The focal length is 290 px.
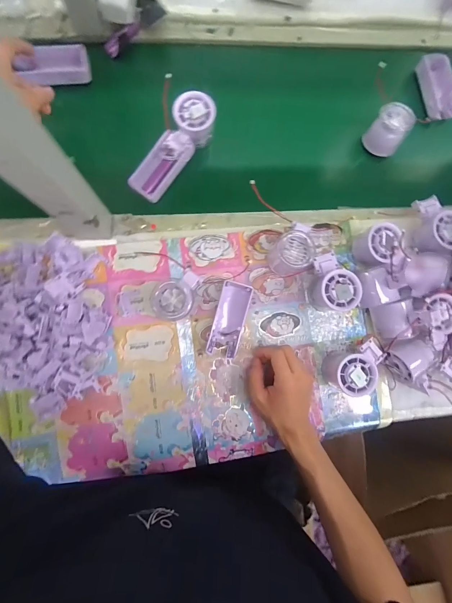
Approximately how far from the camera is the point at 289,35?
0.502 meters

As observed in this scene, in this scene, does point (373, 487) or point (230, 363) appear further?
point (373, 487)

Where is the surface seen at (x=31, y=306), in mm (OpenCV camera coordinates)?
(-264, 7, 390)

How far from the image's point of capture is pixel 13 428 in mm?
401

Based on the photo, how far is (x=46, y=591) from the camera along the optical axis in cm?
25.0

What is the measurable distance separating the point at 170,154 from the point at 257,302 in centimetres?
26.0

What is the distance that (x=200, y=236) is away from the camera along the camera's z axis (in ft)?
1.443

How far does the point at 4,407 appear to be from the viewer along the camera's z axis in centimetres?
40.0

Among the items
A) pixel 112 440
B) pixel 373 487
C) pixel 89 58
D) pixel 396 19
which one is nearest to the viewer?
pixel 112 440

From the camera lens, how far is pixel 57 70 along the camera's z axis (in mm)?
425

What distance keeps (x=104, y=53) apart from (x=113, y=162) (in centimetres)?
17.3

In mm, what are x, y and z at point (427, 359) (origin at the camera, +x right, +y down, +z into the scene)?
(294, 84, 421)

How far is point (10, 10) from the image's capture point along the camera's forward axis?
1.484 ft

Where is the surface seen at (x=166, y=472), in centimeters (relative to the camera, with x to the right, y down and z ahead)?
(-8.7, 25.1, 42.3)

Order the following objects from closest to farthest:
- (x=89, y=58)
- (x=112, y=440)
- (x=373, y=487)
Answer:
1. (x=112, y=440)
2. (x=89, y=58)
3. (x=373, y=487)

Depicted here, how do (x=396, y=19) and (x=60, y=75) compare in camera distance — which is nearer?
(x=60, y=75)

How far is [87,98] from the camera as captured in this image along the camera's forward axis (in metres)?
0.500

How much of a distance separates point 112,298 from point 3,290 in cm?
13.5

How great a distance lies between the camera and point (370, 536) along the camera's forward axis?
350 mm

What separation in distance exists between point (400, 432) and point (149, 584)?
75.2 centimetres

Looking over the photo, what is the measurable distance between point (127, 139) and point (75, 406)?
0.506m

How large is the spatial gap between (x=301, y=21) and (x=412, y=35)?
209mm

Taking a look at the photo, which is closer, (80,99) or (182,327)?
(182,327)
